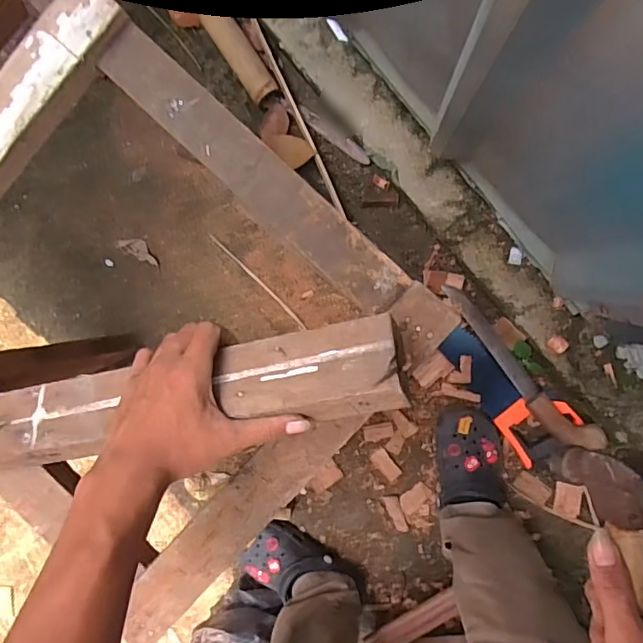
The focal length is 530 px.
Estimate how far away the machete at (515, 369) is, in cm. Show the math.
Edges: (442, 287), (604, 449)
Real size ≈ 38.3 cm
Apparent size = sqrt((604 - 442)^2 + (449 - 287)^2) = 229 px
Depth = focal length * real size / apparent size = 530 * 38.3 / 229 = 88.6 cm
